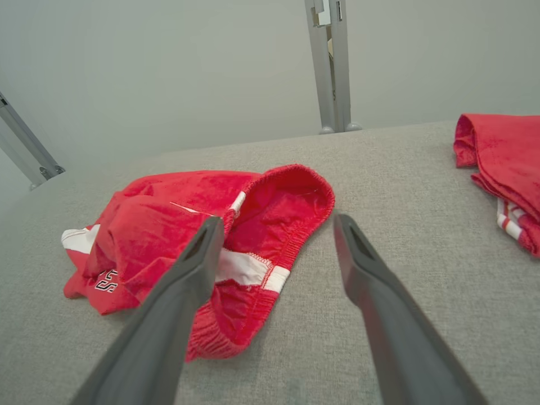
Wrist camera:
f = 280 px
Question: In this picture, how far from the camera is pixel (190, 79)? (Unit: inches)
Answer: 27.5 inches.

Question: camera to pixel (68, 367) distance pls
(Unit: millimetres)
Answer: 225 millimetres.

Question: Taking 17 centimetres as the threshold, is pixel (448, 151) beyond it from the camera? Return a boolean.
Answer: True

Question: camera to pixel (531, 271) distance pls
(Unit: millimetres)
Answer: 191 millimetres.

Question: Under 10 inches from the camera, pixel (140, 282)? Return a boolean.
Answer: True

